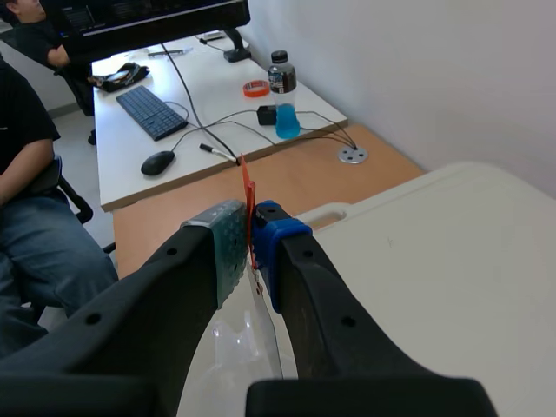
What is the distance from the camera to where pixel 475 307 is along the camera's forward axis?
313 millimetres

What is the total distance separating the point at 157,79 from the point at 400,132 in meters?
0.994

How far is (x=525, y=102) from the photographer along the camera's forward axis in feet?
1.698

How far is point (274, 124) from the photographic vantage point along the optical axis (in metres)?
0.978

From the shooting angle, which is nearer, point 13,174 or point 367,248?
point 367,248

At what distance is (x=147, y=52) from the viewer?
62.34 inches

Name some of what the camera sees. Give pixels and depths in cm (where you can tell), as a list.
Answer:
- orange handle (247,192)
- desk (217,78): 127.7 cm
- keyboard (149,111): 111.6 cm
- bottle (281,96): 87.0 cm
- person (35,201): 104.6 cm

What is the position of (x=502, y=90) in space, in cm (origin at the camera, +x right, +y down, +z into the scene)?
(35.6, -18.8, 54.5)

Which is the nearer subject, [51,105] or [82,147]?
[82,147]

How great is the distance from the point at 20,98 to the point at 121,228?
25.63 inches

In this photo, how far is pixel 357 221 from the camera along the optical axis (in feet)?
1.331

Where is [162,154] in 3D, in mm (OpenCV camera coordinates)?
(-323, -139, 906)

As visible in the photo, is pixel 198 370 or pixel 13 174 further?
pixel 13 174

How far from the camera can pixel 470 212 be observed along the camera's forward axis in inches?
15.59

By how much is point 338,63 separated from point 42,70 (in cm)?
268.4

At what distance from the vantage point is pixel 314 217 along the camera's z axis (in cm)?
43.0

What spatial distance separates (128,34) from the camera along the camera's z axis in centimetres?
107.5

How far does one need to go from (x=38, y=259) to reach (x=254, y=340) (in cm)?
97.4
